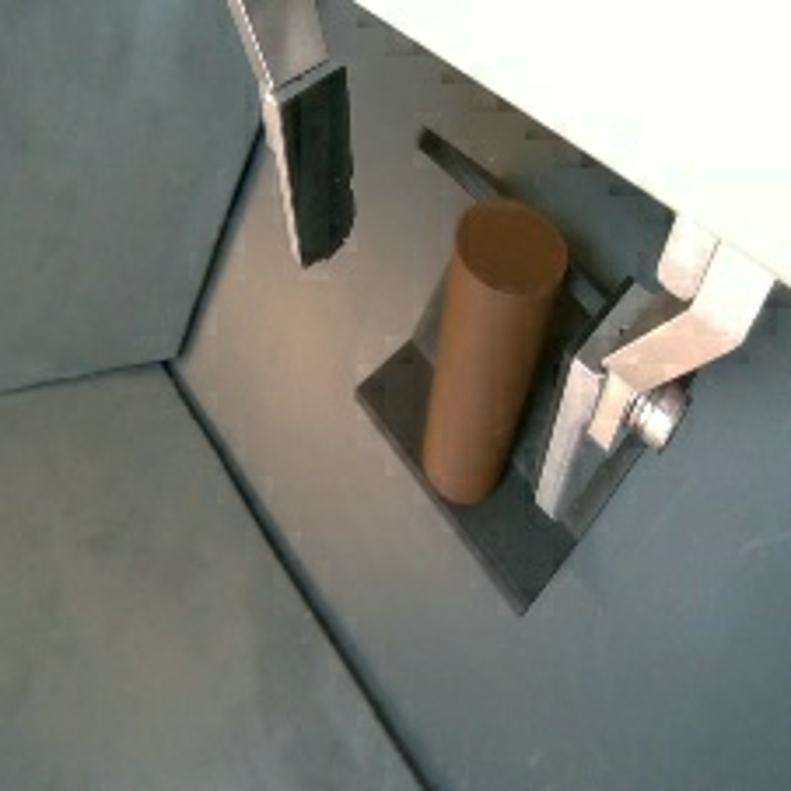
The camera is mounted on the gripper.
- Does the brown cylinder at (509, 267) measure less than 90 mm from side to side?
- Yes.
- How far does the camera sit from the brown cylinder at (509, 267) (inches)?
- The camera is 7.4 in from the brown cylinder at (509, 267).
